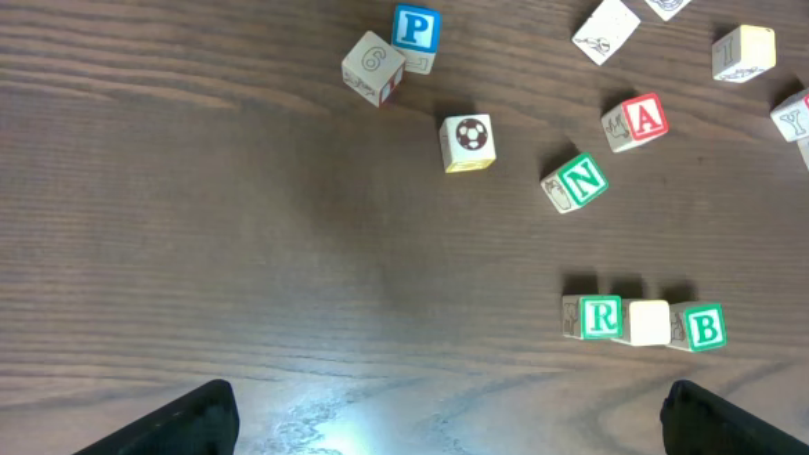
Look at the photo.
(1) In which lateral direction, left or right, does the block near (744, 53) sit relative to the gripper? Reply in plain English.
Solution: The lateral correction needed for the block near (744, 53) is to the right.
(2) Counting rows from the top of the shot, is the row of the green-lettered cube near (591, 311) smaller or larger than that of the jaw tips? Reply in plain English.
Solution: The row number is smaller for the green-lettered cube near (591, 311).
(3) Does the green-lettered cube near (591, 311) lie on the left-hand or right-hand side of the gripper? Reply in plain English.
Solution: The lateral correction needed for the green-lettered cube near (591, 311) is to the right.
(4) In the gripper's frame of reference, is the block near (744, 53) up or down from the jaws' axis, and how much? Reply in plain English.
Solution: According to the wrist camera, the block near (744, 53) sits relative to the claw's center line at 5.8 centimetres up.
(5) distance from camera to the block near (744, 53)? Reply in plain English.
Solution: The photo places the block near (744, 53) at a depth of 33.4 centimetres.
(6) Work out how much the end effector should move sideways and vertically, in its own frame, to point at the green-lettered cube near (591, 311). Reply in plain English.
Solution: To center the green-lettered cube near (591, 311) on the tool axis, the gripper moves 9.7 centimetres right and 9.7 centimetres down.
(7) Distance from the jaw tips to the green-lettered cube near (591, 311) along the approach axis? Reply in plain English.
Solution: In the gripper's forward direction, the gap from the tips to the green-lettered cube near (591, 311) measures 18.0 centimetres.
